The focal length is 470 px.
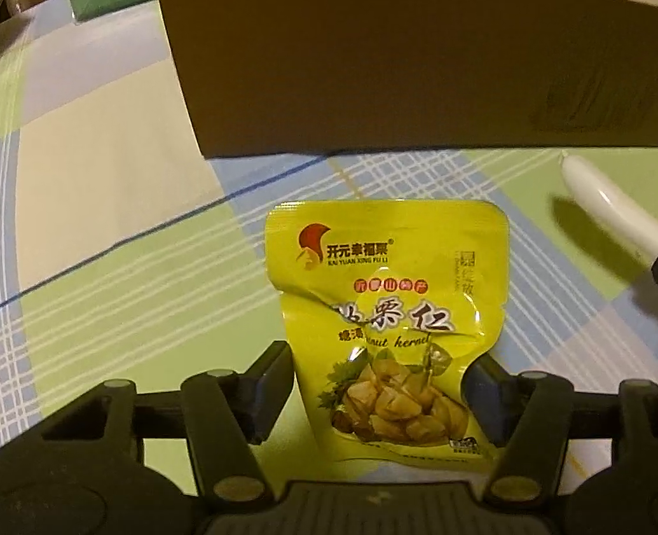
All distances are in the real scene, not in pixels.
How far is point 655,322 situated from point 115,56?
461 millimetres

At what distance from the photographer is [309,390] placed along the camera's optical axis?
0.150 metres

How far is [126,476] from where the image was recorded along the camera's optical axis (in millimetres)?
63

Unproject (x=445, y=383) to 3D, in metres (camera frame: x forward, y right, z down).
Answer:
(0.140, 0.035, 0.036)

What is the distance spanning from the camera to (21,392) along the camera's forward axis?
8.35 inches

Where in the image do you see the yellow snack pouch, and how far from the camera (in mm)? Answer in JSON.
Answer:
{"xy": [388, 324], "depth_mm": 147}

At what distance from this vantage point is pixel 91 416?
8.7 cm

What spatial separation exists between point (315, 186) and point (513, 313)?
0.135 metres

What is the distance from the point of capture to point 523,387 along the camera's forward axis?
0.335 feet

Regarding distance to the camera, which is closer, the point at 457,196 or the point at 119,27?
the point at 457,196

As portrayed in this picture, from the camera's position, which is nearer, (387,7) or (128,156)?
(387,7)

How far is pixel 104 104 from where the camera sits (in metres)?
0.330

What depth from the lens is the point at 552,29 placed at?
0.207 m

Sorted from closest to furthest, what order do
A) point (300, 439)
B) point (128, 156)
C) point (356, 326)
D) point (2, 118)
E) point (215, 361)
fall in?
point (356, 326), point (300, 439), point (215, 361), point (128, 156), point (2, 118)

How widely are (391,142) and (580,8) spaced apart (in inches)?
5.49

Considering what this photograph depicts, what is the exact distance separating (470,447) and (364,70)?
0.626ft

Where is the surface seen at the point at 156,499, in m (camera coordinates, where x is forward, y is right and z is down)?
(0.058, -0.025, 0.033)

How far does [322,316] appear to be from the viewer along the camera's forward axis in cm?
15.2

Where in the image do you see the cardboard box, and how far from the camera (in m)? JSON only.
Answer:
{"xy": [438, 68], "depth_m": 0.234}
